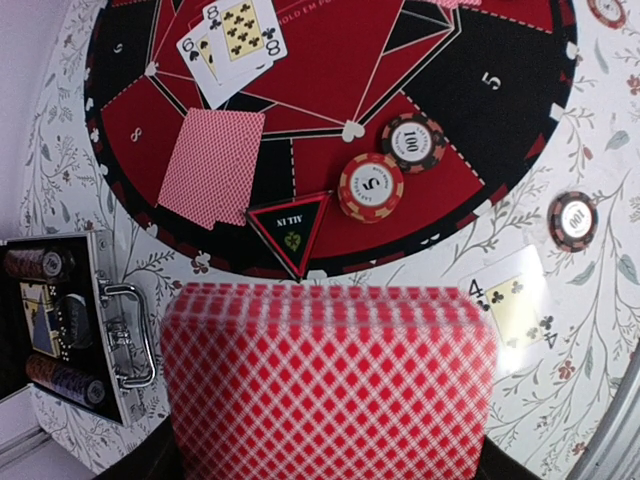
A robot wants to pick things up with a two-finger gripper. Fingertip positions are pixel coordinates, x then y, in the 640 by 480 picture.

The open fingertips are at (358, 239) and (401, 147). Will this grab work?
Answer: Yes

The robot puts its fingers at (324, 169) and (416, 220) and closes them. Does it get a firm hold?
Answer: Yes

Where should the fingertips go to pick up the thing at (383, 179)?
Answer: [[343, 230], [400, 149]]

